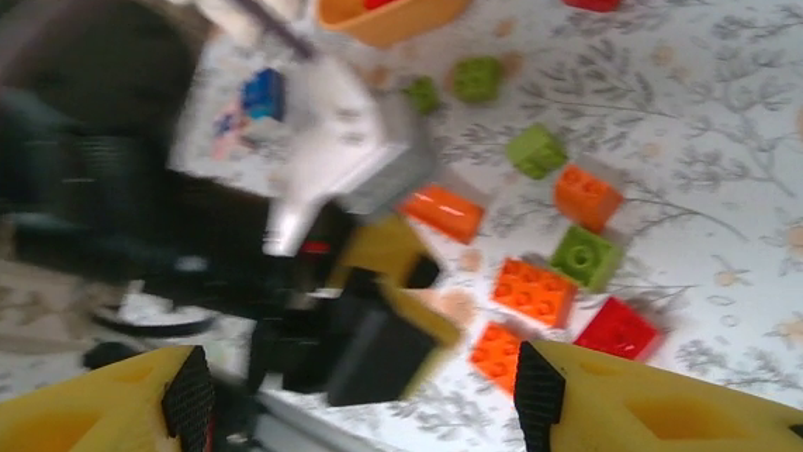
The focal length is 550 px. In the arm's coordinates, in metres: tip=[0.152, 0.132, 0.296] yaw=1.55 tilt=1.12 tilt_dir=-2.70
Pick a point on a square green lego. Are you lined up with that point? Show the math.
Square green lego: at (588, 258)
Where the gripper would land if lowered straight down: (744, 420)
Gap right in the image ≈ -0.052 m
Gap up in the image ≈ 0.094 m
Image right, in the arm's axes = (cos(yaw), sin(yaw)) = (cos(1.55), sin(1.55)) = (0.021, 1.000)
Image up, in the arm's axes = (-sin(yaw), cos(yaw)) = (-1.000, 0.021)
Move = gap right × image right + gap up × image up = -0.052 × (0.021, 1.000) + 0.094 × (-1.000, 0.021) = (-0.095, -0.050) m
Target = tip + move = (0.152, 0.132) + (-0.095, -0.050) = (0.057, 0.082) m
Distance to move = √((-0.095)² + (-0.050)²) = 0.107 m
Lined up (within 0.02 m)? 0.107 ≥ 0.02, so no
